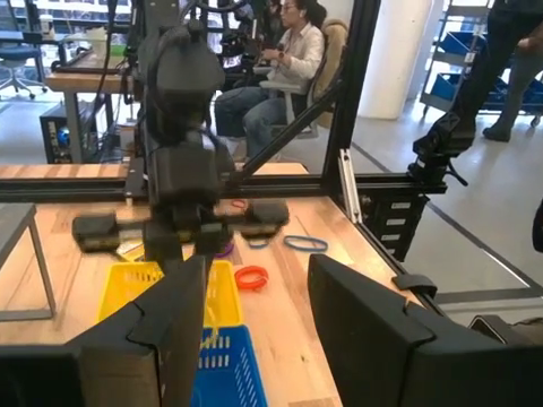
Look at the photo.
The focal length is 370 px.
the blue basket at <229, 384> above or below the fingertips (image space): Below.
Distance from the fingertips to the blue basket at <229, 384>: 12.4 inches.
